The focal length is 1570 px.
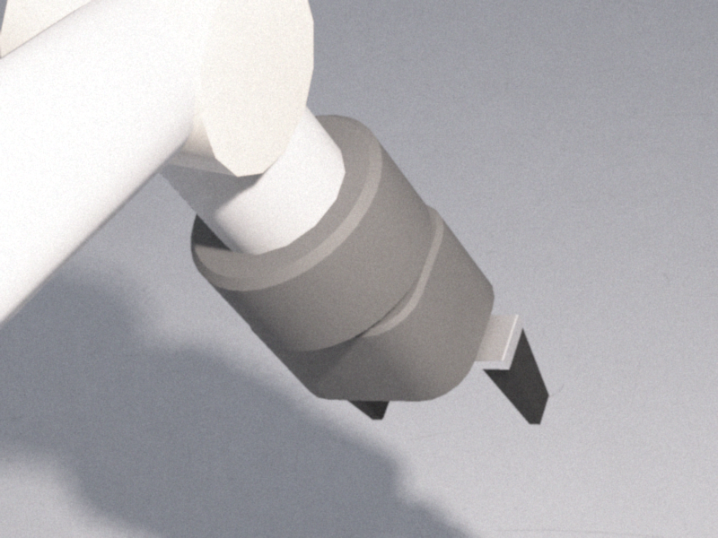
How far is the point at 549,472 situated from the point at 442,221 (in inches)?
16.48

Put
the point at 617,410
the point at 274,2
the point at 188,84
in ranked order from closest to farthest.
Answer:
1. the point at 188,84
2. the point at 274,2
3. the point at 617,410

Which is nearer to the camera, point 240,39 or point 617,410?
point 240,39

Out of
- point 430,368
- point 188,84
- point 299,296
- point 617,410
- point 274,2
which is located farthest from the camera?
point 617,410

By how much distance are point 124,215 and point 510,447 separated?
1.366 ft

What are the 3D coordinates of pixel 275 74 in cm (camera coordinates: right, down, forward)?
(-2.5, -5.9, 47.3)

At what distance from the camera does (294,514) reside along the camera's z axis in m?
0.920

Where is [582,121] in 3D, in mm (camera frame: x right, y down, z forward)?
(183, -121, 1282)

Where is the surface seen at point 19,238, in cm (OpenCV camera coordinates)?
(-7.4, -0.7, 34.1)

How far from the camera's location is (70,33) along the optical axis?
16.22 inches

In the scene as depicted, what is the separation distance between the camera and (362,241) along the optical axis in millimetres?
504

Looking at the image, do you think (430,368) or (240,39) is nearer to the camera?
(240,39)

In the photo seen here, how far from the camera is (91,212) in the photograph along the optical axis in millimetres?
378

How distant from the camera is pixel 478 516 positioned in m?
0.903

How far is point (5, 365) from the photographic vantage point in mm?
1073

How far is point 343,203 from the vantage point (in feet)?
1.658

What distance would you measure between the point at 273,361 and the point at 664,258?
0.287 m

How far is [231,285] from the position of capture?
0.512 meters

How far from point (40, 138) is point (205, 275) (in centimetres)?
16.5

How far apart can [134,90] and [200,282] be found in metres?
0.735

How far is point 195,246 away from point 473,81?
85.8 cm

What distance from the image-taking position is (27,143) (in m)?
0.356
